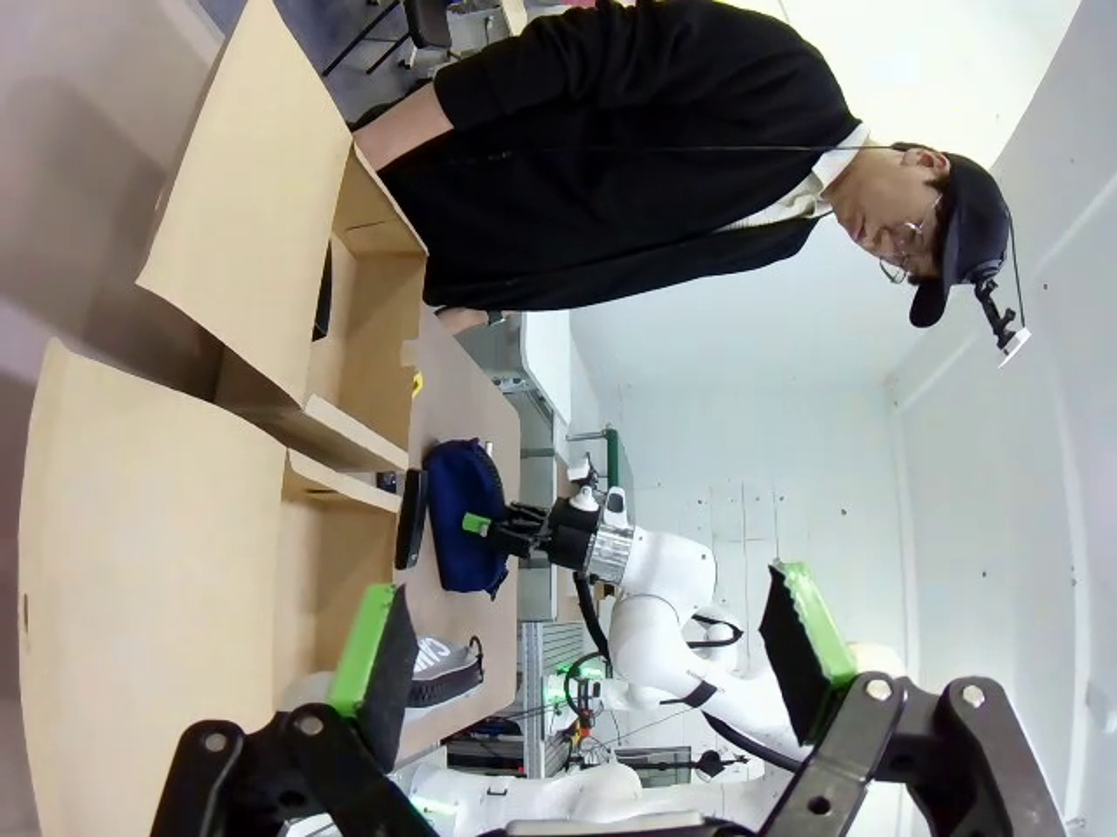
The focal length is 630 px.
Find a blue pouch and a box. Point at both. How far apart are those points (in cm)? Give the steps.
Blue pouch: pixel (466, 487), depth ≈ 88.0 cm
Box: pixel (273, 187), depth ≈ 35.6 cm
Gap in the image plane ≈ 24.3 cm
Depth gap = 88.0 − 35.6 = 52.4 cm
Straight-line distance = √(gap in the image plane² + depth gap²) = √(24.3² + 52.4²) = 57.8 cm
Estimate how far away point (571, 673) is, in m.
2.198
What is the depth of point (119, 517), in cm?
23.9
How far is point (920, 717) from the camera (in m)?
0.090
